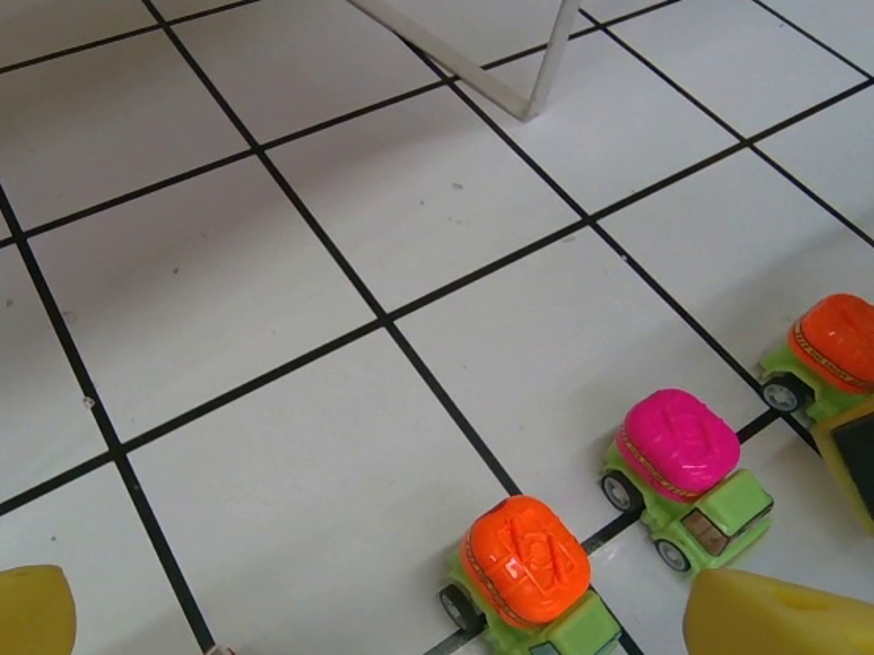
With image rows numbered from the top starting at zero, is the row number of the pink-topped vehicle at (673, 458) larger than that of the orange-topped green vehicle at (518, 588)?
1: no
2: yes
1
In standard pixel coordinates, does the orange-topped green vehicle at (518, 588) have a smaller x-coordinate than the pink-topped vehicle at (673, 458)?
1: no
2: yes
2
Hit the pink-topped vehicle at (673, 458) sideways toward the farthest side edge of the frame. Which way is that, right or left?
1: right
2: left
2
